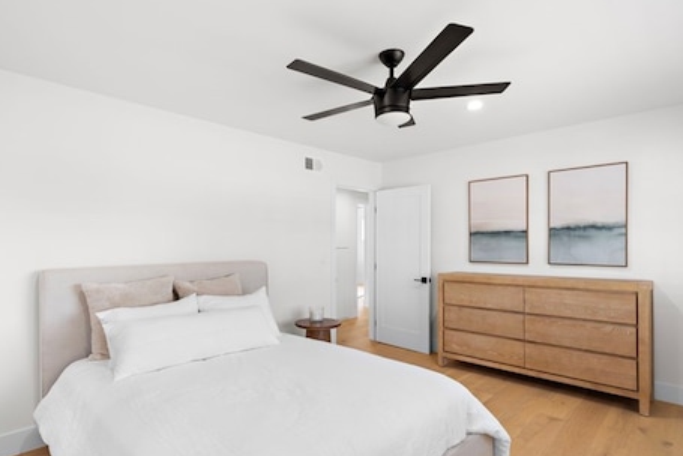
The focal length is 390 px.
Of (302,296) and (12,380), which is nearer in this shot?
(12,380)

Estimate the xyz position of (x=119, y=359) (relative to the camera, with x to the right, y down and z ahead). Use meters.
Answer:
(-1.25, 0.74, 2.12)

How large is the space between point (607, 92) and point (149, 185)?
11.6ft

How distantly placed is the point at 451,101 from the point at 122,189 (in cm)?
261

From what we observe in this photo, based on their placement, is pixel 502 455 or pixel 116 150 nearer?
pixel 502 455

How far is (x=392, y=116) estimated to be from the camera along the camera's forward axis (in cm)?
217

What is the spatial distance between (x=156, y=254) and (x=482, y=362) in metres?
3.19

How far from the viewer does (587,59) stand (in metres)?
2.41

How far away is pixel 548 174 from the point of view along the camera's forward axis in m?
3.90

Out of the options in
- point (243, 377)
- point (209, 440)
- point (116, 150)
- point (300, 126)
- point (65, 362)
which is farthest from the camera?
point (300, 126)

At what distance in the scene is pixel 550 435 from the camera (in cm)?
266

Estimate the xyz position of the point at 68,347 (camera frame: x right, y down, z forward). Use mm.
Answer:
(-1800, 788, 2484)

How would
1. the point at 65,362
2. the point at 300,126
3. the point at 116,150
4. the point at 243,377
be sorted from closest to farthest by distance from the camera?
the point at 243,377
the point at 65,362
the point at 116,150
the point at 300,126

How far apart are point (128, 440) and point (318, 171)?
3.38 meters

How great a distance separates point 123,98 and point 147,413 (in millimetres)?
2334

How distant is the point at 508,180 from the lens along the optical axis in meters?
4.16

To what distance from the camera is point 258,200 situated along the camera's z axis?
12.7 feet

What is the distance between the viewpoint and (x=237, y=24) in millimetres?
1972

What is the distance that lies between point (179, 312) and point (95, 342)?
1.75ft

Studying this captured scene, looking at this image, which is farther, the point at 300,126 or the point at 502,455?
the point at 300,126

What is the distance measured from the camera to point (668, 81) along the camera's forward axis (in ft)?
9.09

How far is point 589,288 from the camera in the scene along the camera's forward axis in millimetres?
3248

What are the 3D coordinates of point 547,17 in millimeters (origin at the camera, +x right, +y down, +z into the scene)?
(990, -1015, 1955)
